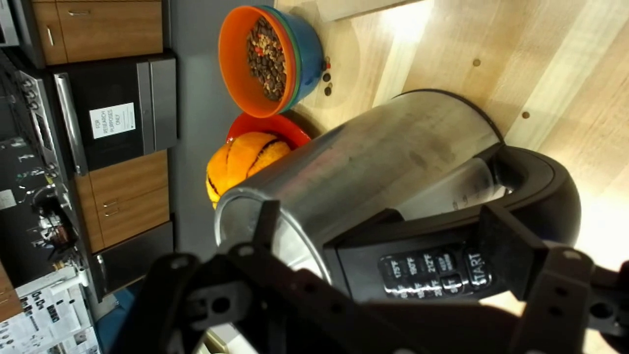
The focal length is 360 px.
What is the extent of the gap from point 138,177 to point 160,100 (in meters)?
0.785

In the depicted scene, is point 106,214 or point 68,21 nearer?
point 68,21

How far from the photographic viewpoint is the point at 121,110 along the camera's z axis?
2.880 meters

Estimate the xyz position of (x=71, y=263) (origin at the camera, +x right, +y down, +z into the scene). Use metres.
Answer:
(-2.616, 0.931, 3.870)

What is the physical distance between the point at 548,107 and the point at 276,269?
283 millimetres

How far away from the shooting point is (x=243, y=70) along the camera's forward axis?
46.6cm

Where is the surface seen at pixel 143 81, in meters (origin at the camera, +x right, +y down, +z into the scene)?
(-1.374, -0.762, 2.888)

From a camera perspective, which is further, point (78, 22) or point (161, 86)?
point (161, 86)

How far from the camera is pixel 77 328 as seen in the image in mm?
4457

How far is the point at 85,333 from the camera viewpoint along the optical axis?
4580 mm

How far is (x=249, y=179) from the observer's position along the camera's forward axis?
23.4 centimetres

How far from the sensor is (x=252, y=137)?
1.573ft

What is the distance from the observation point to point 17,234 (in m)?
3.335

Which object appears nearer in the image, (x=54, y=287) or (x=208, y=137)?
(x=208, y=137)

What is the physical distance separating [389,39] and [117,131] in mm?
3103

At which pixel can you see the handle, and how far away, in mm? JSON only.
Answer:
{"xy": [457, 221], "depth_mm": 177}

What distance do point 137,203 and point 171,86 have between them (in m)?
1.225

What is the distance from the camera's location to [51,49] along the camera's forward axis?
2.344 meters
